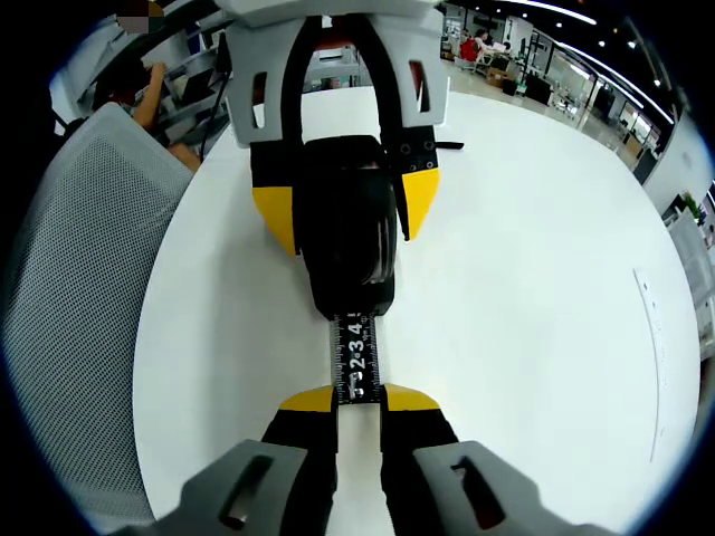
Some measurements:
Now find how far pixel (197, 321) is from the black tape measure case @ (349, 240). 13.5 centimetres.
How much more distant from the viewpoint is pixel (227, 298) than pixel (240, 400)? 3.3 centimetres.
Pixel (199, 269) is how far from pixel (227, 298)? 4.5 centimetres.
